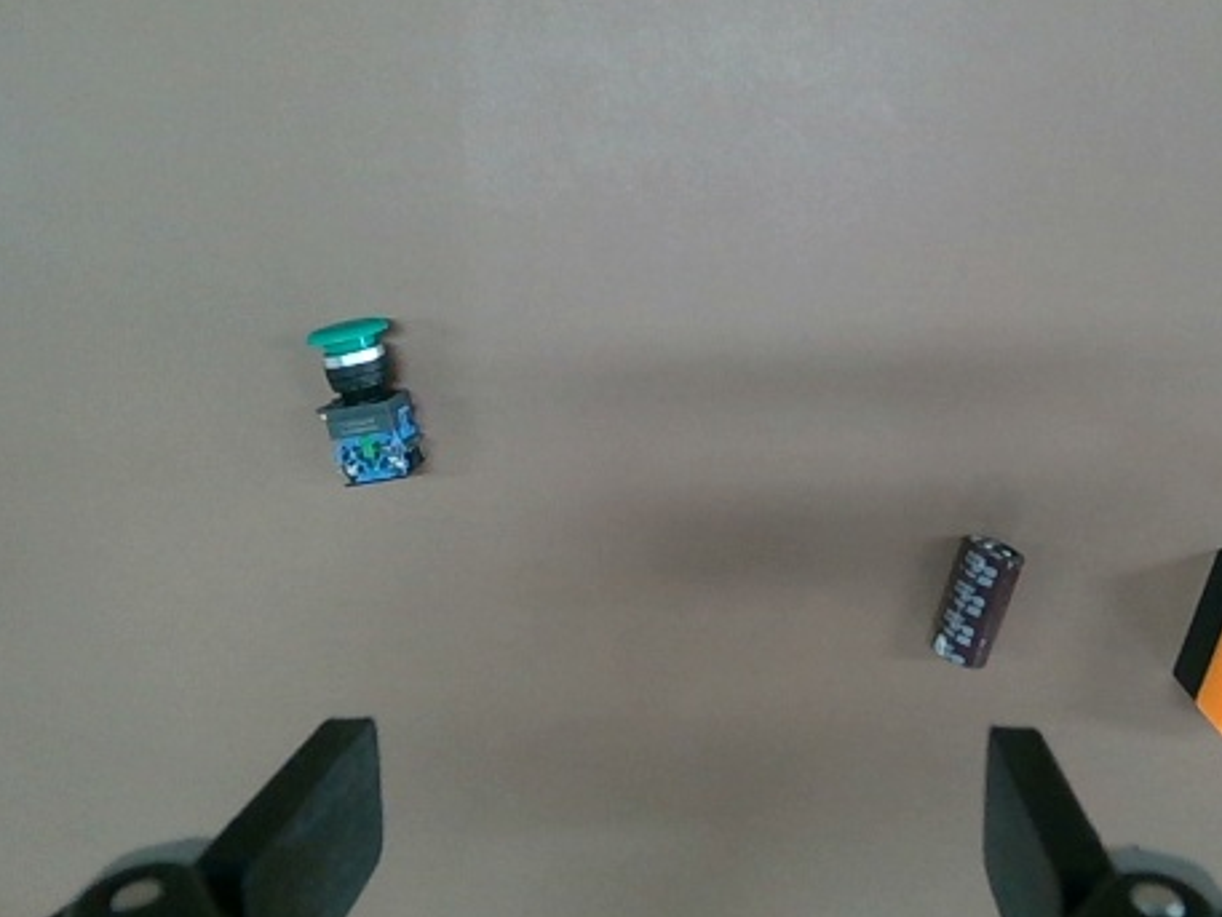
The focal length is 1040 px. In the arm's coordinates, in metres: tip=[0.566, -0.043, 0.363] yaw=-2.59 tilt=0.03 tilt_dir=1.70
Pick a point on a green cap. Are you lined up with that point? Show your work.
Green cap: at (359, 332)
Going straight down, the gripper lands at: (740, 393)
Offset right in the picture ≈ -0.180 m
Offset up in the picture ≈ 0.036 m
Picture right, in the arm's axes = (cos(yaw), sin(yaw)) = (cos(-2.59), sin(-2.59)) = (-0.852, -0.524)
Picture up, in the arm's axes = (-sin(yaw), cos(yaw)) = (0.524, -0.852)
Move = offset right × picture right + offset up × picture up = -0.180 × (-0.852, -0.524) + 0.036 × (0.524, -0.852) = (0.172, 0.064) m
Target = tip + move = (0.566, -0.043) + (0.172, 0.064) = (0.738, 0.021) m
Distance to move = √(0.172² + 0.064²) = 0.184 m
Lined up (within 0.02 m)? 0.184 ≥ 0.02, so no
